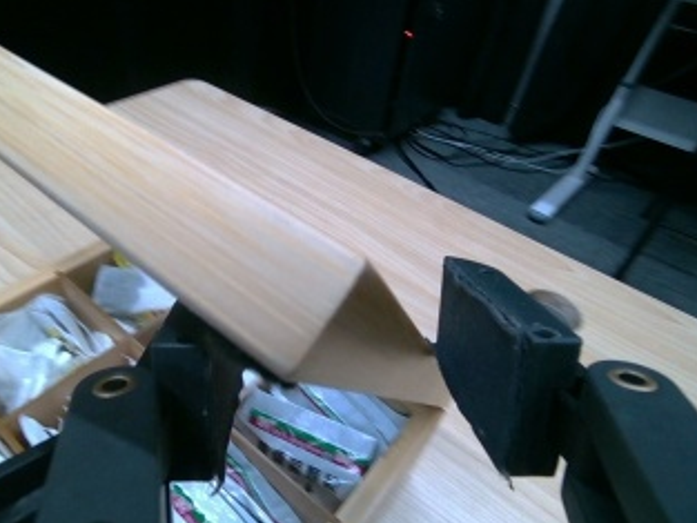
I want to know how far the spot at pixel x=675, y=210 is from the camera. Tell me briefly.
From the lens, the spot at pixel x=675, y=210 is about 1.996 m away.
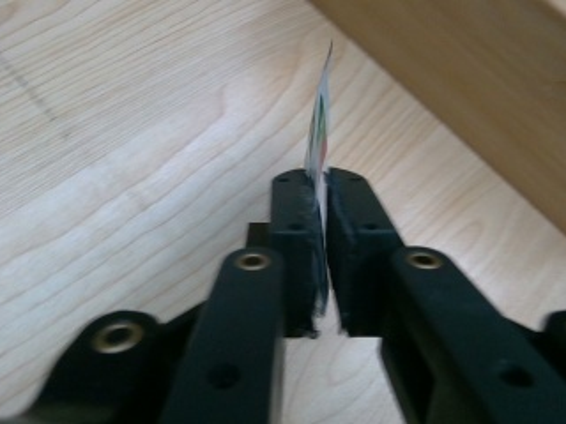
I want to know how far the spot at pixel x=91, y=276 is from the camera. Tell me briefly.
From the lens, the spot at pixel x=91, y=276 is about 0.144 m away.
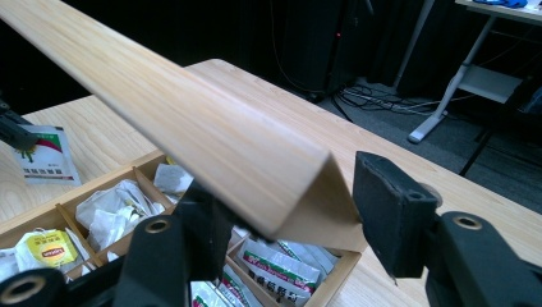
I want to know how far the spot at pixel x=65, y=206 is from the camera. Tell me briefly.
From the lens, the spot at pixel x=65, y=206 is about 0.242 m away.
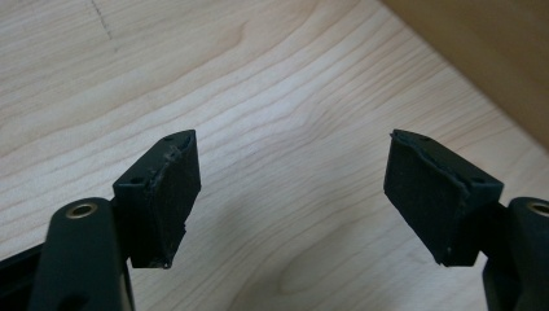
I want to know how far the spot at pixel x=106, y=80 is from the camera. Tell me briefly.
From the lens, the spot at pixel x=106, y=80 is about 0.143 m away.
